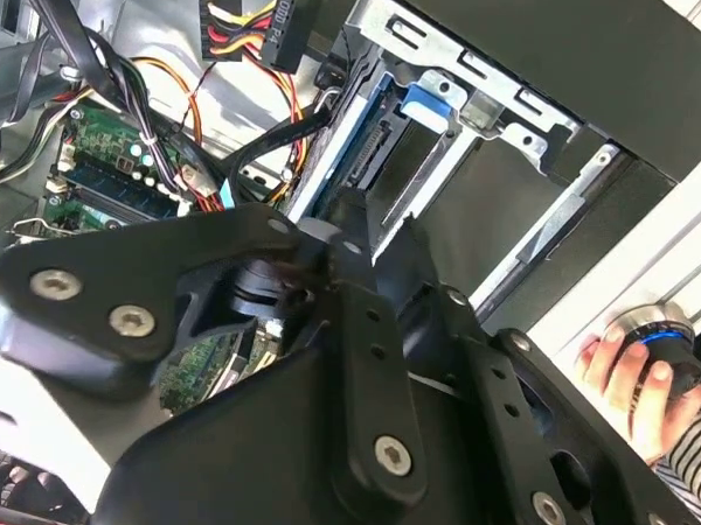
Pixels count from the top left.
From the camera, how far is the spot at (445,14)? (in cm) 12.8 centimeters, roughly.
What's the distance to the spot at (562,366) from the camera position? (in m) 0.439 meters.
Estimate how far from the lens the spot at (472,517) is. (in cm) Maybe 6.8 centimeters.
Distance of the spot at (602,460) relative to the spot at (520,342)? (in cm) About 3.4 centimeters.
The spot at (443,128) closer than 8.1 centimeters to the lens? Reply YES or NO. NO
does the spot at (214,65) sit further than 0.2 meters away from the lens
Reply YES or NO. YES
